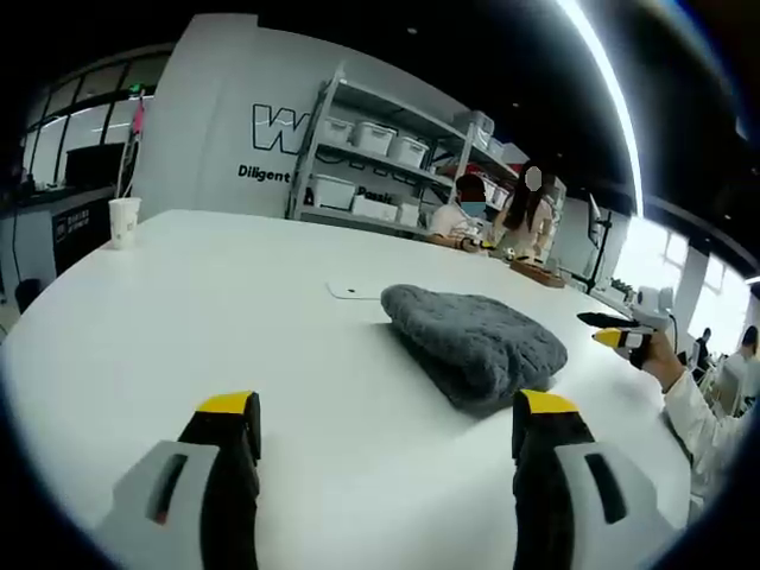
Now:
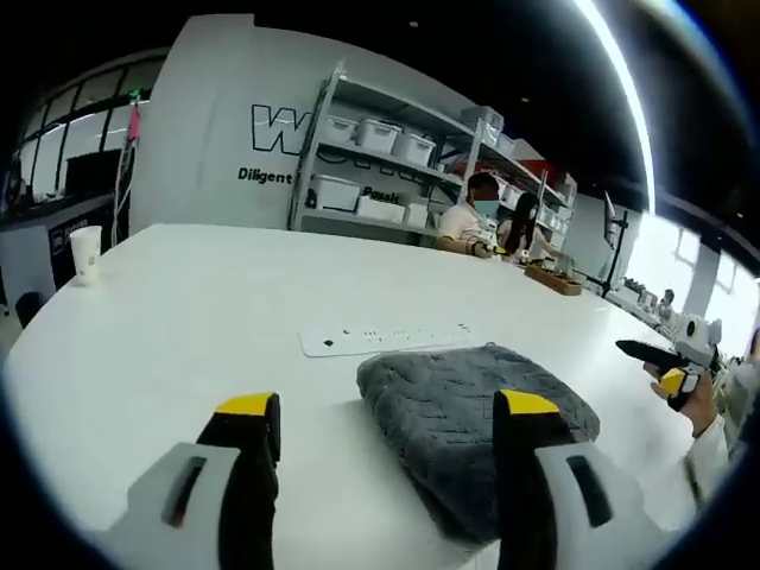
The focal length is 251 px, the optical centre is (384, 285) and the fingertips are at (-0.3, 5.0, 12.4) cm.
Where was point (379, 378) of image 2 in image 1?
[398, 294]
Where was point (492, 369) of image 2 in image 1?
[476, 305]
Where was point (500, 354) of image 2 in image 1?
[483, 299]
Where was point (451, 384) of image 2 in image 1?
[448, 306]
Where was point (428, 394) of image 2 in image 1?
[432, 308]
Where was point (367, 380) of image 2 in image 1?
[389, 296]
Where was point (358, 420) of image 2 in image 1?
[380, 331]
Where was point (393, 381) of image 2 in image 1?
[408, 297]
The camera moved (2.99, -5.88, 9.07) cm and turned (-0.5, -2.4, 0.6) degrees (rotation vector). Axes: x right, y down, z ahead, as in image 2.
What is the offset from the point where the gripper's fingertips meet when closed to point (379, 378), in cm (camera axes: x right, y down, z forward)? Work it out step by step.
Match in image 1: (398, 294)
Lens distortion: small
Corrected for the turn = (398, 294) rotated by (0.5, 2.4, -0.6) degrees = (409, 292)
Shift in y = 292 − 378 = -86 px
Pixels from centre = 292 − 285 = 7 px
Depth = (focal length × move down − pixels from centre × move ahead) ÷ shift = (251 × (-5.88) − 7 × 9.07) ÷ (-86) = (-1475.88 − 63.49) ÷ (-86) = -1539.37 ÷ (-86) = 17.9 cm
Right of the camera ≈ -0.4 cm
Down from the camera ≈ 7.0 cm
Offset = (right, down, depth) − fingertips = (-0.4, 7.0, 17.9) − (-0.3, 5.0, 12.4) = (-0.1, 2.0, 5.5) cm
If I closed now, would that point be between the fingertips? no
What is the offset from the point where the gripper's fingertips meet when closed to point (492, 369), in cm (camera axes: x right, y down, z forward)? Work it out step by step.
Match in image 1: (476, 305)
Lens distortion: too large to triangulate
Depth ≈ 21.3 cm
Right of the camera ≈ 10.2 cm
Down from the camera ≈ 8.1 cm
Offset = (right, down, depth) − fingertips = (10.2, 8.1, 21.3) − (-0.3, 5.0, 12.4) = (10.5, 3.1, 8.9) cm
If I closed now, would that point be between the fingertips? no
